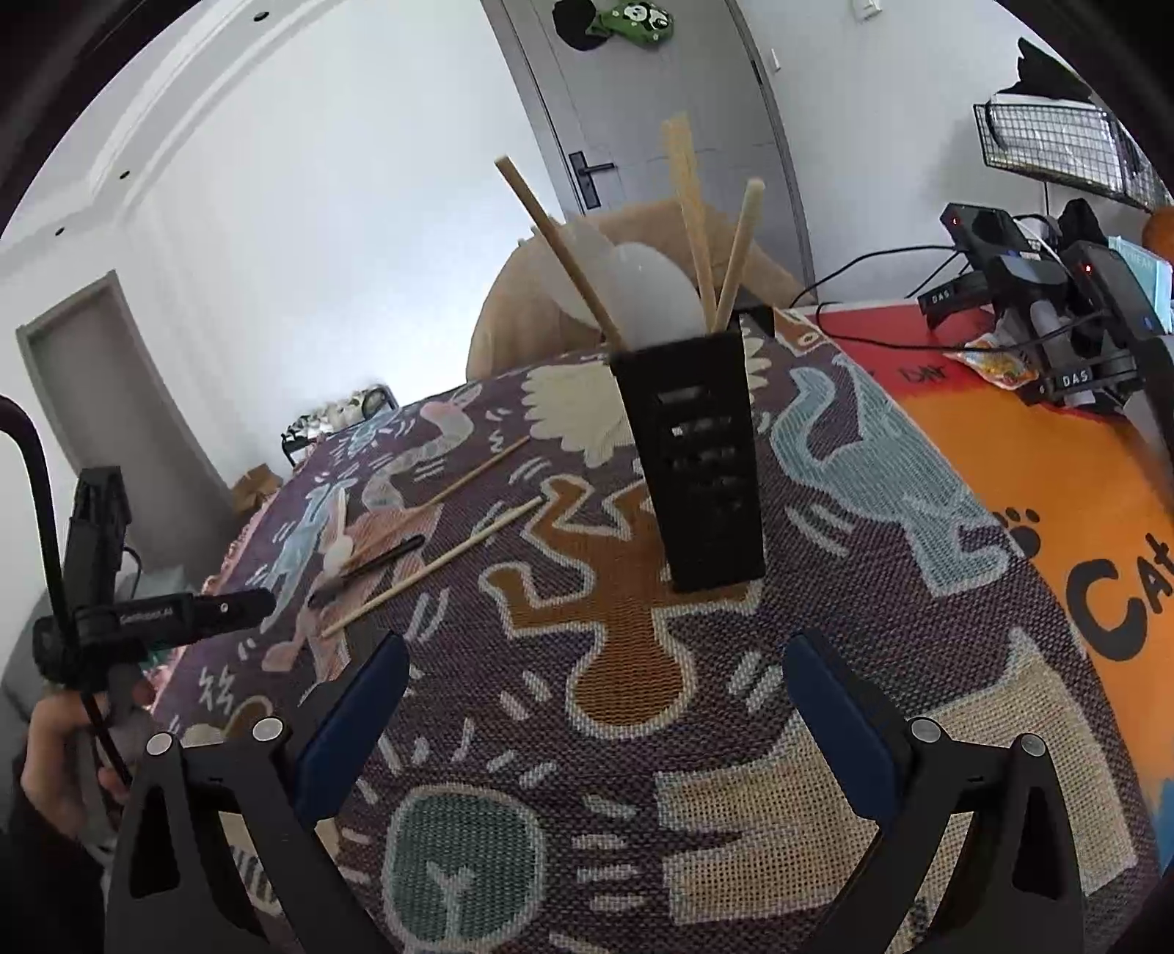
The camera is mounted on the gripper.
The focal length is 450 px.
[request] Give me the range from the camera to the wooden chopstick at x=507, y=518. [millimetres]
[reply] 303mm.
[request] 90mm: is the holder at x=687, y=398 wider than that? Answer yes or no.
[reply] No.
